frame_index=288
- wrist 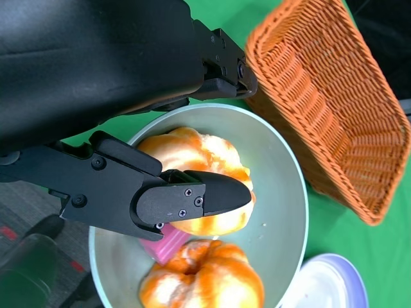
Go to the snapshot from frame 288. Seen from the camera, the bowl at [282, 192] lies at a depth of 27.1 cm.
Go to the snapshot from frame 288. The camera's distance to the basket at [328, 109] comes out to 40.8 cm.
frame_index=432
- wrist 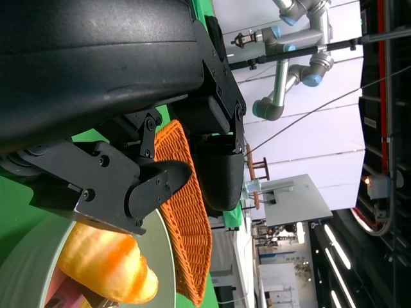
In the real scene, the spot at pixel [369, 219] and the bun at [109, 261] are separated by 625.8 cm, point to point.
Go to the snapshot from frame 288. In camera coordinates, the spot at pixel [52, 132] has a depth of 6.6 cm.
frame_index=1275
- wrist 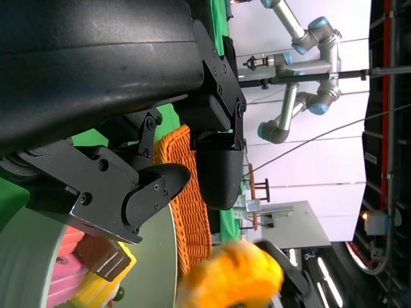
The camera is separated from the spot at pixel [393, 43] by 341.9 cm.
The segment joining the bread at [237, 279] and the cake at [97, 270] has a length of 11.8 cm.
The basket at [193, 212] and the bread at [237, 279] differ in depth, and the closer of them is the bread.
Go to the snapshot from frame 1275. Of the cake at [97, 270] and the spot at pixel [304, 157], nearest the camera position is the cake at [97, 270].
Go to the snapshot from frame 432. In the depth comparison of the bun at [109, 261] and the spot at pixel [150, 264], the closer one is the bun at [109, 261].
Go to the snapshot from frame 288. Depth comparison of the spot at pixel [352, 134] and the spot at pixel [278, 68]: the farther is the spot at pixel [352, 134].
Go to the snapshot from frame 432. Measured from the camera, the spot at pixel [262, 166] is 133.8 cm away.
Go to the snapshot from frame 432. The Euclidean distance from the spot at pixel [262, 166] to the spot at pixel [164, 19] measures 130.2 cm.
